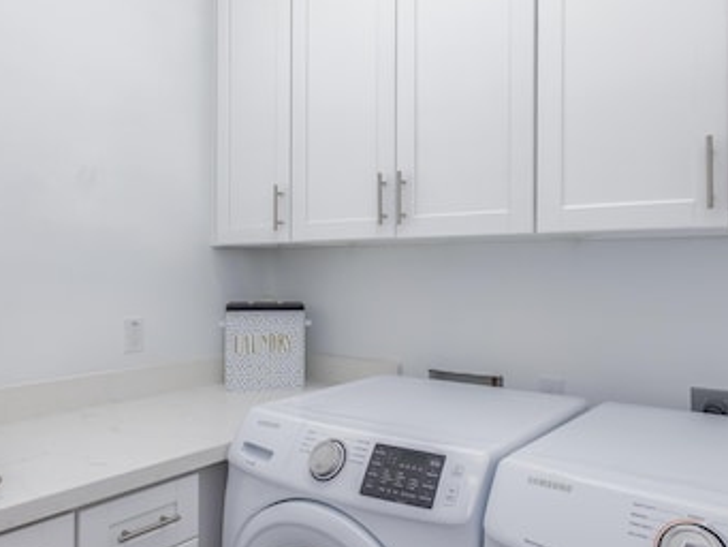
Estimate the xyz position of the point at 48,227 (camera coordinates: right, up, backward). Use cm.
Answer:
(-91, 13, -177)

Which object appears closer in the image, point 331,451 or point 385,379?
point 331,451

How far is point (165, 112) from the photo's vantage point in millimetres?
2093

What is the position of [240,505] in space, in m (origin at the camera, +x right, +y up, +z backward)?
(-0.28, -0.53, -1.40)

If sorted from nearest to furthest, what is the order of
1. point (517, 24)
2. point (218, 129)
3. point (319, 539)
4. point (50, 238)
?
point (319, 539), point (517, 24), point (50, 238), point (218, 129)

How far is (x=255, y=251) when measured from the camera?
244 centimetres

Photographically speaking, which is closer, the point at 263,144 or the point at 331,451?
the point at 331,451

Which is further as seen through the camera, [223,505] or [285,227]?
[285,227]

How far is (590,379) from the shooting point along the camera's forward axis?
170 cm

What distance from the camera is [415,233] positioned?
5.57ft

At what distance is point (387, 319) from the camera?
7.00 ft

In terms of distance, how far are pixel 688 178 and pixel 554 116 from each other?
331 mm

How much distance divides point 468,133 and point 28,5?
50.3 inches

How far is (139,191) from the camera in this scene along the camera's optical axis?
2.01 m

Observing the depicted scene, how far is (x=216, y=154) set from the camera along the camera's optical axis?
7.26 feet

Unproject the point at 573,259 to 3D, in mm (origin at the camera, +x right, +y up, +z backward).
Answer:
(593, 39, -1742)

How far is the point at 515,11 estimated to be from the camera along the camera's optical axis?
1496 mm

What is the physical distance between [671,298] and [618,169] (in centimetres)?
43

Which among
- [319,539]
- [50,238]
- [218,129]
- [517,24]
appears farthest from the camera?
[218,129]

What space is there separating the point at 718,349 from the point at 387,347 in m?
1.01

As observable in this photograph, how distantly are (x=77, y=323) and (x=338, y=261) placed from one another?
90 cm

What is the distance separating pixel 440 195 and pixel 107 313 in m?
1.10

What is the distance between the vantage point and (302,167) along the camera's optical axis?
1.95 meters
